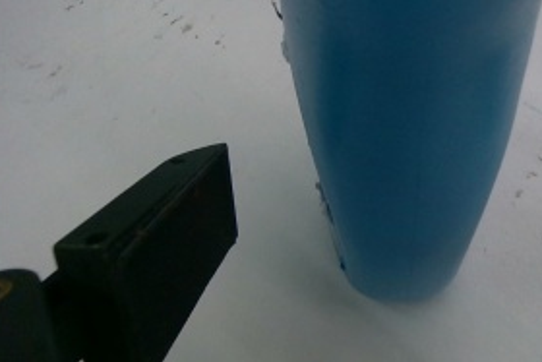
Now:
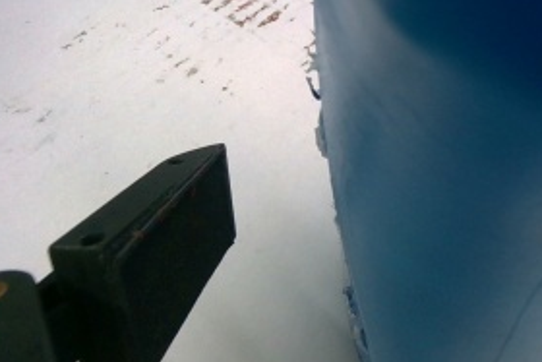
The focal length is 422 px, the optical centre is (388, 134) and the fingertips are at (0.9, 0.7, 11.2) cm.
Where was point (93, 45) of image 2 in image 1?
[94, 6]
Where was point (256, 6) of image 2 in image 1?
out of view
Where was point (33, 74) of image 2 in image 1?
[41, 33]
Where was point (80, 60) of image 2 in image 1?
[83, 20]
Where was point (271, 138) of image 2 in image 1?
[262, 85]
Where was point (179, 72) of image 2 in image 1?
[174, 29]
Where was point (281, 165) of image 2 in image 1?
[271, 107]
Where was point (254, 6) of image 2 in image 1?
out of view
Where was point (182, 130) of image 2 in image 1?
[181, 80]
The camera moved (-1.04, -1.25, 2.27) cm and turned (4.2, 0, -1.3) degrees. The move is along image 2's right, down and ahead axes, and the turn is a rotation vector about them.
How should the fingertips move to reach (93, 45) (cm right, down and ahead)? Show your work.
Same point in image 1: (94, 6)
Lens distortion: small, but the shift is too small to rely on once the turn is undone
Depth by eye ≈ 22.7 cm
Right of the camera ≈ -16.0 cm
Down from the camera ≈ -4.9 cm
From the fingertips = (right, down, depth) - fingertips = (-16.0, -4.9, 22.7) - (0.9, 0.7, 11.2) = (-16.9, -5.6, 11.5) cm
Between the fingers? no
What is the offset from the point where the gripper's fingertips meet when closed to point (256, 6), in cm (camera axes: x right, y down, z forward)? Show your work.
Same point in image 1: out of view, so can't triangulate
Depth by eye ≈ 24.7 cm
Right of the camera = (x - centre x) * depth / focal length = (256 - 388) * 24.7 / 422 = -7.7 cm
Down from the camera = (y - centre y) * depth / focal length = (6 - 134) * 24.7 / 422 = -7.5 cm
From the fingertips = (right, down, depth) - fingertips = (-7.7, -7.5, 24.7) - (0.9, 0.7, 11.2) = (-8.6, -8.2, 13.5) cm
Between the fingers? no
